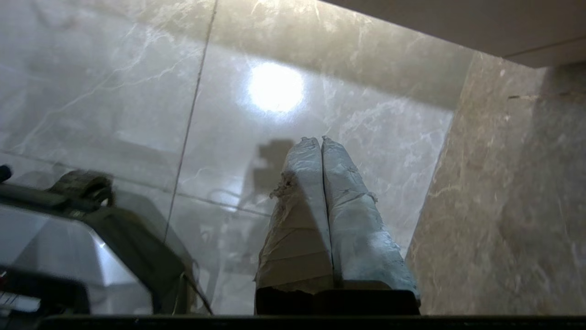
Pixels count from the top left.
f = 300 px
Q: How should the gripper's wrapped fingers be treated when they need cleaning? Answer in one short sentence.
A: Wipe them gently so the worn, wrinkled wrapping doesn't tear or peel further.
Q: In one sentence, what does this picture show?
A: Two wrapped gripper fingers point over a glossy grey tiled floor with a bright light reflection, beside a brown stone-like surface on the right and dark equipment at the lower left.
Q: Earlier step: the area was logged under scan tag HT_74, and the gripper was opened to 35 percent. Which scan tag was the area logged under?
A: HT_74
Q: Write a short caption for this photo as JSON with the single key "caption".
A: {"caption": "A gripper held above a shiny tiled surface"}
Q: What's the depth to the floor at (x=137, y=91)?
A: 0.616 metres, roughly.
